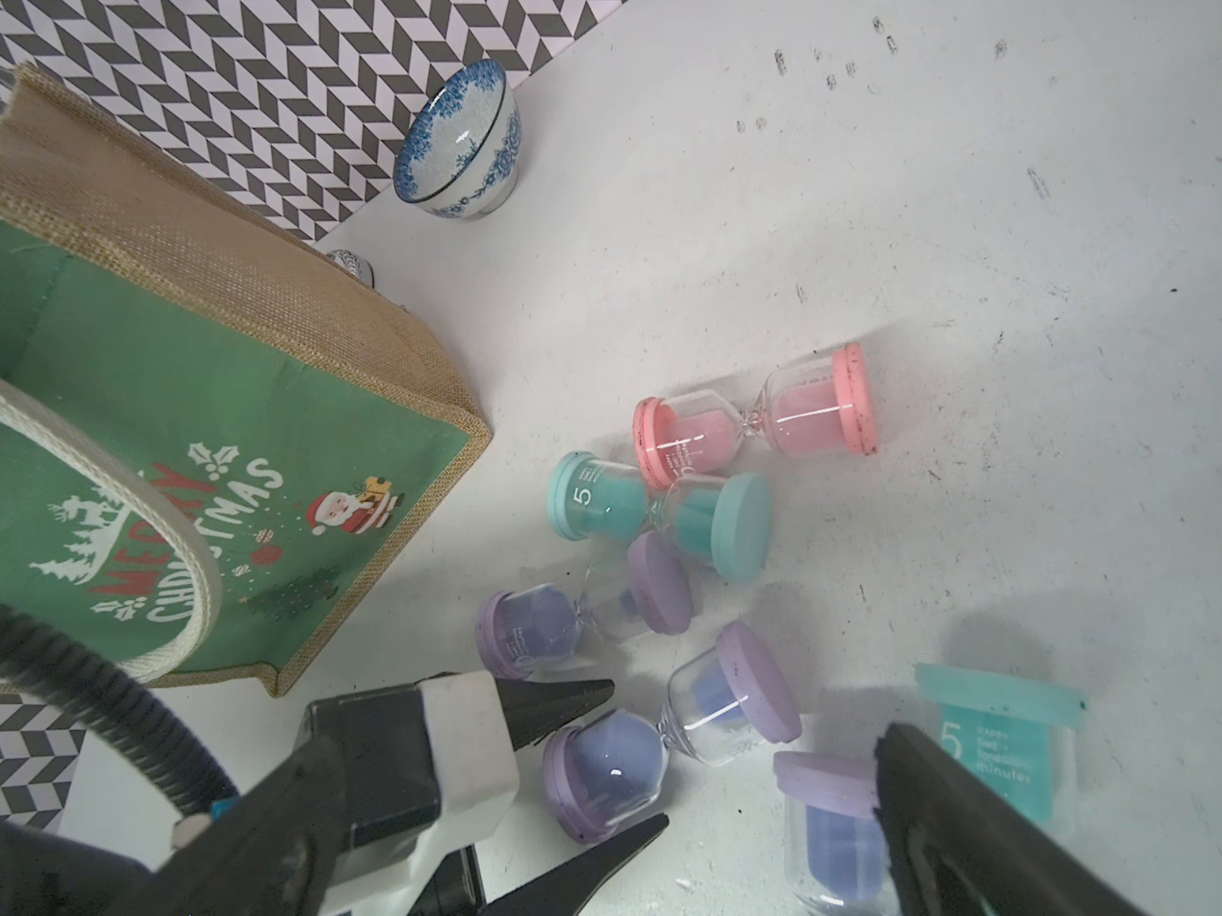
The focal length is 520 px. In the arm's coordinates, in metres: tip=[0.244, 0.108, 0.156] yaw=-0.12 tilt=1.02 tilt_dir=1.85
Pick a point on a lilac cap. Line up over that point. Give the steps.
Lilac cap: at (756, 680)
Spot straight below the gripper: (774, 748)
Offset right in the picture: about -0.001 m
Offset up in the picture: about 0.022 m
Picture right, in the arm's axes = (cos(yaw), sin(yaw)) = (cos(-0.12), sin(-0.12)) = (0.993, -0.120)
Picture up, in the arm's axes = (-sin(yaw), cos(yaw)) = (0.120, 0.993)
Move = offset right * picture right + offset up * picture up = -0.001 * (0.993, -0.120) + 0.022 * (0.120, 0.993) = (0.002, 0.022) m
Goal = tip + move = (0.244, 0.108) + (0.002, 0.022) = (0.246, 0.130) m
Length of the move = sqrt(0.002^2 + 0.022^2) = 0.022 m
Lined up before moving (within 0.02 m)? 0.022 >= 0.02, so no
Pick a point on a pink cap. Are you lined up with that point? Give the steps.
Pink cap: at (850, 380)
Spot straight below the gripper: (774, 748)
Offset right in the picture: about 0.054 m
Offset up in the picture: about 0.121 m
Picture right, in the arm's axes = (cos(yaw), sin(yaw)) = (cos(-0.12), sin(-0.12)) = (0.993, -0.120)
Picture up, in the arm's axes = (-sin(yaw), cos(yaw)) = (0.120, 0.993)
Move = offset right * picture right + offset up * picture up = 0.054 * (0.993, -0.120) + 0.121 * (0.120, 0.993) = (0.068, 0.114) m
Goal = tip + move = (0.244, 0.108) + (0.068, 0.114) = (0.312, 0.222) m
Length of the move = sqrt(0.068^2 + 0.114^2) = 0.133 m
Lined up (within 0.02 m)? 0.133 >= 0.02, so no
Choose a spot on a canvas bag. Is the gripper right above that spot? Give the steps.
Canvas bag: at (160, 433)
Spot straight below the gripper: (774, 748)
Offset right in the picture: about -0.230 m
Offset up in the picture: about 0.123 m
Picture right, in the arm's axes = (cos(yaw), sin(yaw)) = (cos(-0.12), sin(-0.12)) = (0.993, -0.120)
Picture up, in the arm's axes = (-sin(yaw), cos(yaw)) = (0.120, 0.993)
Move = offset right * picture right + offset up * picture up = -0.230 * (0.993, -0.120) + 0.123 * (0.120, 0.993) = (-0.214, 0.150) m
Goal = tip + move = (0.244, 0.108) + (-0.214, 0.150) = (0.030, 0.258) m
Length of the move = sqrt((-0.214)^2 + 0.150^2) = 0.261 m
Lined up (within 0.02 m)? 0.261 >= 0.02, so no
